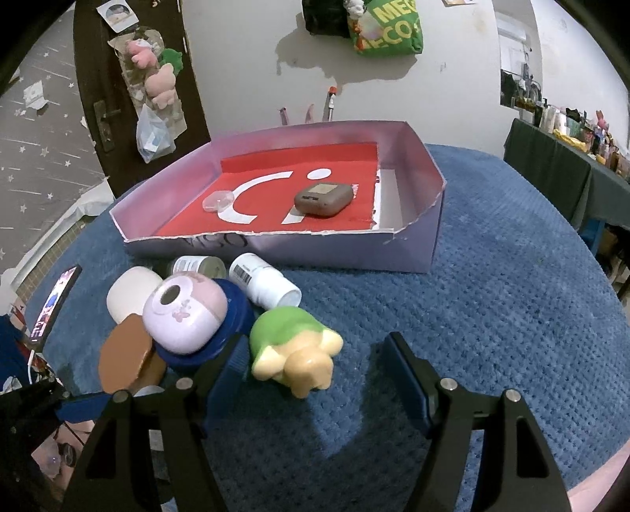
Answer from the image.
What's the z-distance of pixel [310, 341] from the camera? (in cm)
10.3 cm
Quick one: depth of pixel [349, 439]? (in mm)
93 mm
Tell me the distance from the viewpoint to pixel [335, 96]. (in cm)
100.7 cm
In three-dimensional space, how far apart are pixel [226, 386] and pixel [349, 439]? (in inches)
2.4 in
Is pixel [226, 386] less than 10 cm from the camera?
Yes
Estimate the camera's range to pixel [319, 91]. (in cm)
100.5 cm
